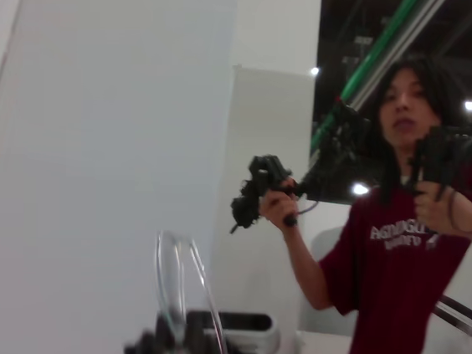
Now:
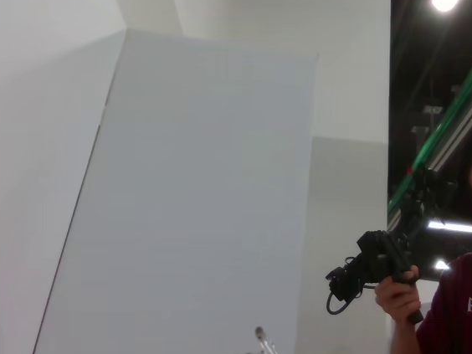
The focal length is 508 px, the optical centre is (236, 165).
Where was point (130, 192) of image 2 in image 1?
[41, 126]
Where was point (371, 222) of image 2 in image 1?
[294, 153]
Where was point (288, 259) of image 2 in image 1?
[203, 195]
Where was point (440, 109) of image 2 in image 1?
[370, 39]
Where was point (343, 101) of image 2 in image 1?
[273, 31]
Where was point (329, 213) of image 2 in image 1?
[254, 145]
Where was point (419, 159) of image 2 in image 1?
[348, 89]
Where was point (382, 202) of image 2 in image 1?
[306, 134]
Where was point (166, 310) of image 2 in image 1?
[80, 246]
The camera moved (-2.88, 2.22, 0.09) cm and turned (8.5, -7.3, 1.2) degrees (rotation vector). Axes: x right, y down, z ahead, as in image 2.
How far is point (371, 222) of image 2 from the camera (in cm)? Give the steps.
Same point in image 1: (294, 153)
Lens distortion: small
With the camera's turn undone = (294, 153) rotated by (-8.5, 7.3, -1.2) degrees = (362, 227)
Parallax in x = 362 - 371 = -9 px, too small to triangulate
Depth ~ 190.0 cm
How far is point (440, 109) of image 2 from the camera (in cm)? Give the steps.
Same point in image 1: (370, 39)
Lens distortion: small
With the camera's turn undone = (370, 39) rotated by (-8.5, 7.3, -1.2) degrees = (436, 110)
Parallax in x = 436 - 440 = -4 px, too small to triangulate
Depth ~ 519.5 cm
